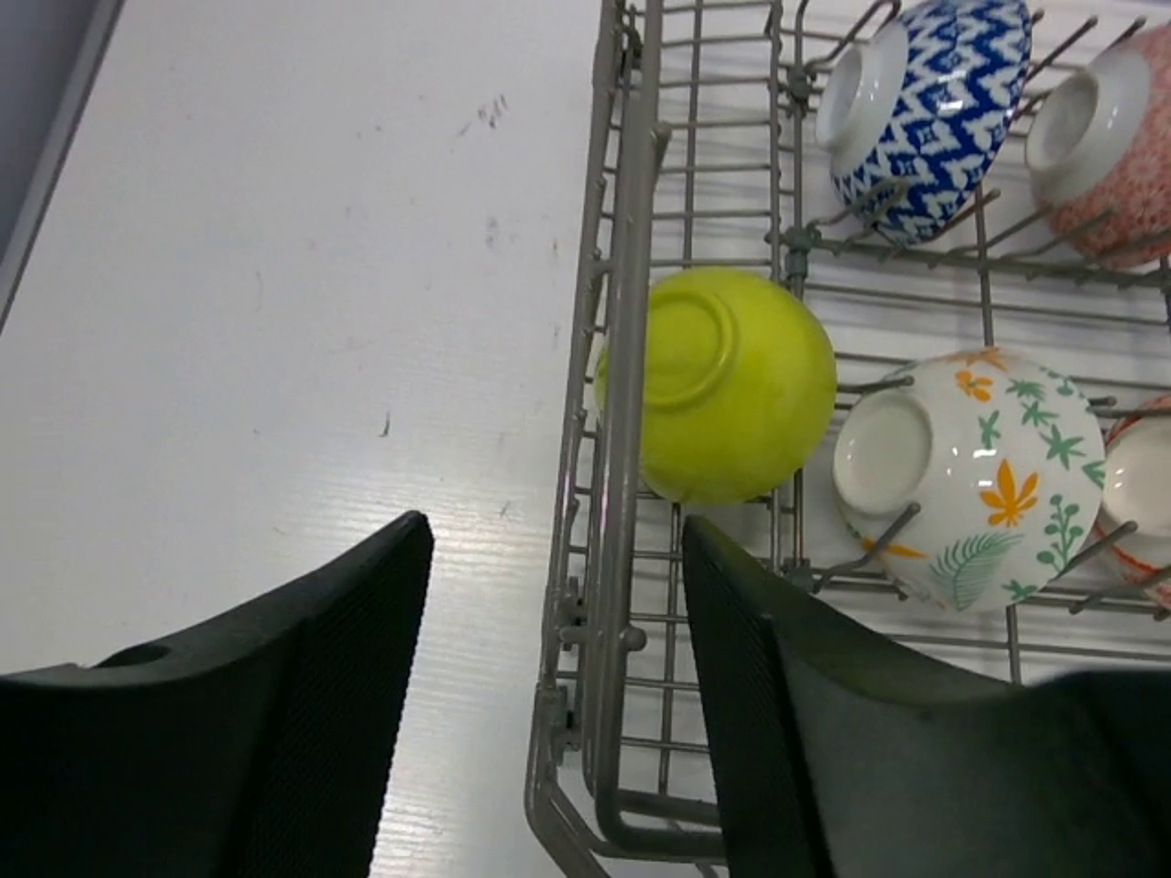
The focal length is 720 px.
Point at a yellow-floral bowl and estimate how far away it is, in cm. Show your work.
Position in the image: (988, 476)
Edge pixels: (906, 386), (1054, 577)
Size in pixels = sqrt((1054 - 906)**2 + (577 - 386)**2) = 242 px
Actual size ~ 9.4 cm
Depth = focal length * actual size / size in pixels = 720 * 9.4 / 242 = 28.0 cm
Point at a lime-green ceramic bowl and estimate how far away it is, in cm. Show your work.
Position in the image: (732, 385)
Edge pixels: (734, 501), (745, 271)
Size in pixels = sqrt((745 - 734)**2 + (501 - 271)**2) = 230 px
Actual size ~ 10.0 cm
Depth = focal length * actual size / size in pixels = 720 * 10.0 / 230 = 31.3 cm
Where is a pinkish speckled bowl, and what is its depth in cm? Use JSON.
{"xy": [1117, 138], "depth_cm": 32.5}
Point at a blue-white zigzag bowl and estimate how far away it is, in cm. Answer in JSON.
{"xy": [924, 110], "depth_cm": 31.1}
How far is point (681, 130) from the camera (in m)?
0.443
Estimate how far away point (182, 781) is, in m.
0.061
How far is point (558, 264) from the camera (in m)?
0.428
